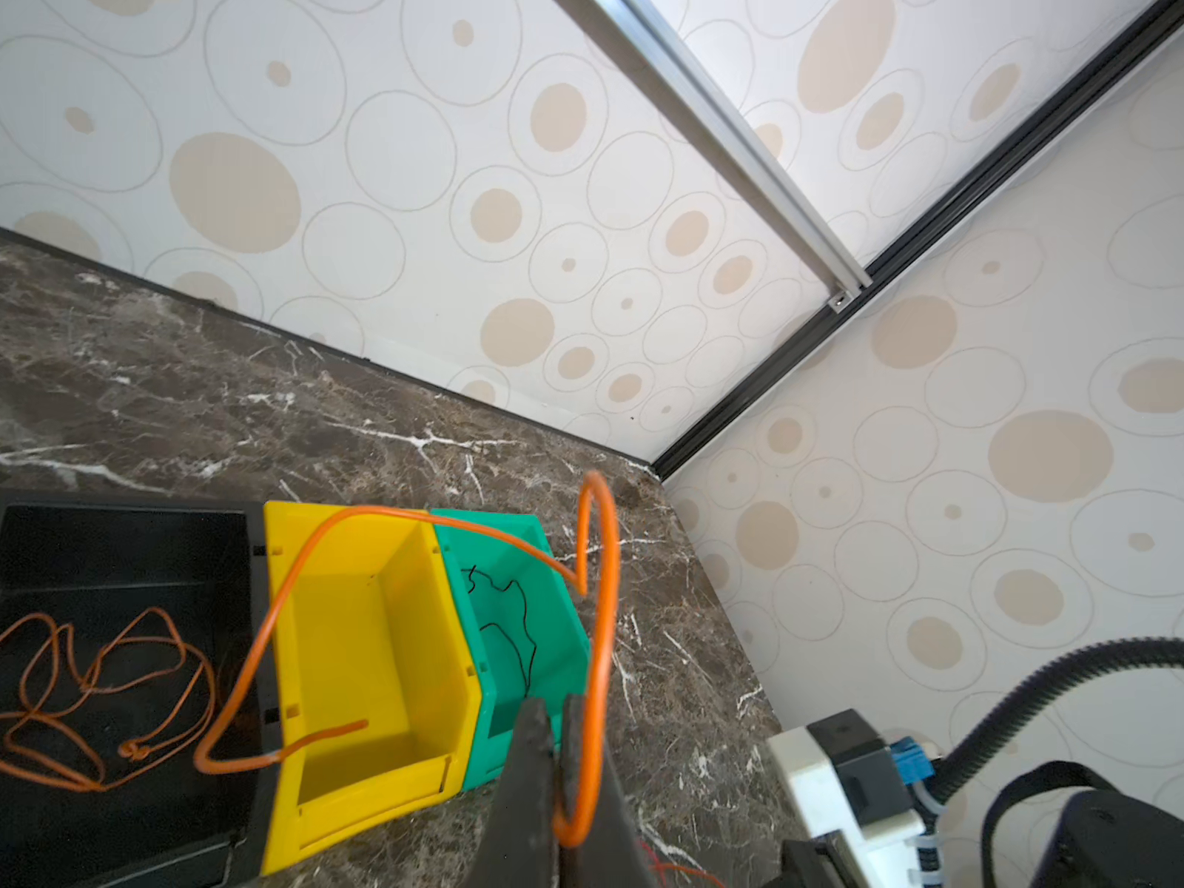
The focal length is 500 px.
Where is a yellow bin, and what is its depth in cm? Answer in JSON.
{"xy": [369, 642], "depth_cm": 38.3}
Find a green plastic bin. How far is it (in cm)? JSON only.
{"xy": [522, 627], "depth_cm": 46.4}
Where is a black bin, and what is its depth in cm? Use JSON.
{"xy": [83, 559], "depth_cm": 27.9}
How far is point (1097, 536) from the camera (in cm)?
54.5
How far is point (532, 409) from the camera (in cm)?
79.0
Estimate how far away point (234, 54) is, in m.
0.400
